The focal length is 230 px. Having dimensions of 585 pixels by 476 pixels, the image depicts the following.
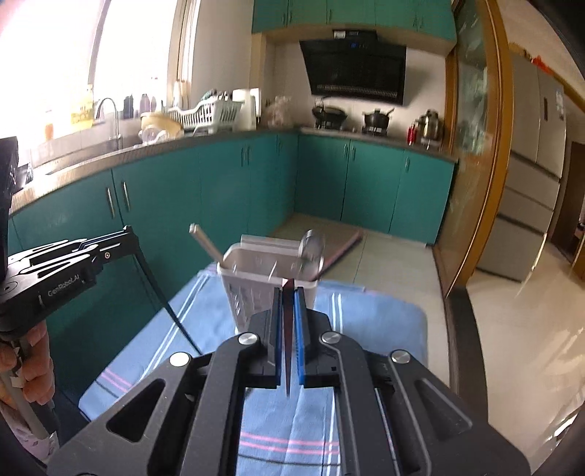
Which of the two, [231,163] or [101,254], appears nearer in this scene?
[101,254]

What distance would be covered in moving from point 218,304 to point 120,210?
47.8cm

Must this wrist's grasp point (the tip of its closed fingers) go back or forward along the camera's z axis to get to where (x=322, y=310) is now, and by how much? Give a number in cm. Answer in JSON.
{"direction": "forward", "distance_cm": 31.8}

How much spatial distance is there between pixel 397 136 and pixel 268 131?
4.315 feet

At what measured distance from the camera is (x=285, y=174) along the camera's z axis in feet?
5.456

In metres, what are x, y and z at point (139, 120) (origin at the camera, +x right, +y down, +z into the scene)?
(-0.853, -0.670, 0.945)

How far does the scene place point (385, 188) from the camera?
161.9 centimetres

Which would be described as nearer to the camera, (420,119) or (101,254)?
(101,254)

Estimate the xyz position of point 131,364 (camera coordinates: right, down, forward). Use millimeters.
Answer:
(-288, 231, 287)

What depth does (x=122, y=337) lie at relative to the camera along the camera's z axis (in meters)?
0.633

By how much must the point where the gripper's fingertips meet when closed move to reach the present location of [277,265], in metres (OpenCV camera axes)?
(-0.021, 0.008, 0.239)

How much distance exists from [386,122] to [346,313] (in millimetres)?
1745

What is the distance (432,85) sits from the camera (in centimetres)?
143.2

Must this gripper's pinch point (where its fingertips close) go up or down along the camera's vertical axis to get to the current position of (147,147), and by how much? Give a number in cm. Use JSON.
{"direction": "up", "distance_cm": 33.7}

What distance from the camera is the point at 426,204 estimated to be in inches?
60.11

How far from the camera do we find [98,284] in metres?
0.532

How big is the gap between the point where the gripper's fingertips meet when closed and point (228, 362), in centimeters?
6.8

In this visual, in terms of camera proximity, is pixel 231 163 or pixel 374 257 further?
pixel 374 257

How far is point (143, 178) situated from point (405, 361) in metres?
0.822

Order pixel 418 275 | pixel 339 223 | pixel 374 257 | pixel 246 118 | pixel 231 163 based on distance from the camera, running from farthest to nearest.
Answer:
pixel 339 223, pixel 374 257, pixel 418 275, pixel 246 118, pixel 231 163

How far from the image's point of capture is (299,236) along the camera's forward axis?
67.26 inches

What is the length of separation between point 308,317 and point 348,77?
2.168m

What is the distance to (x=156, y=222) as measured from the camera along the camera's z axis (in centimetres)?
73.7

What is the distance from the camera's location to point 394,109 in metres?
1.679

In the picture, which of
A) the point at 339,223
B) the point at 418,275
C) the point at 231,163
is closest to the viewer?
the point at 231,163

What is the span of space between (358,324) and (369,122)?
5.758ft

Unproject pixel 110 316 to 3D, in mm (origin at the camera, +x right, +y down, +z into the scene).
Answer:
(-642, 279, 581)
